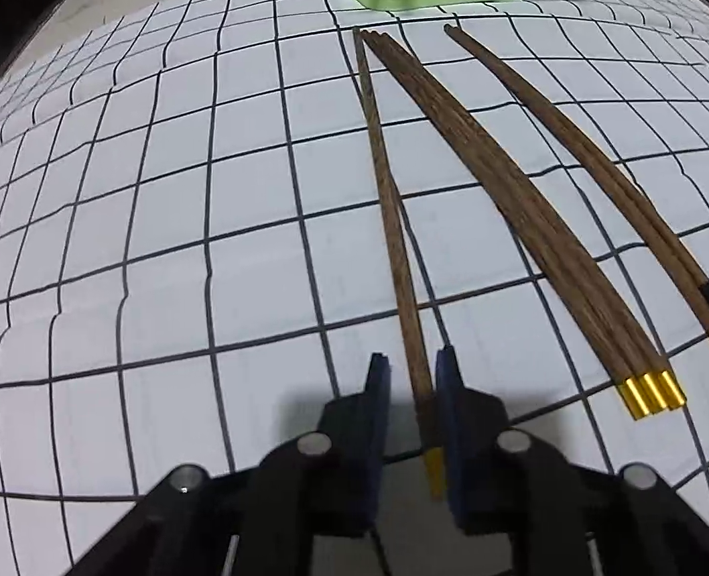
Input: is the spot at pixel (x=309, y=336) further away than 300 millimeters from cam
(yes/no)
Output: no
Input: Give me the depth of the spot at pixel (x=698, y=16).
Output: 26.8 centimeters
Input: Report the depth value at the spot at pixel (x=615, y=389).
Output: 12.0 centimeters
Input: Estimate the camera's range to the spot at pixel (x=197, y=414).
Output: 12.9 centimeters
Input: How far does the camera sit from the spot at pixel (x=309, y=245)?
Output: 15.6 centimeters
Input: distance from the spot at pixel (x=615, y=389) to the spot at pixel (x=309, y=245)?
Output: 12.4 centimeters
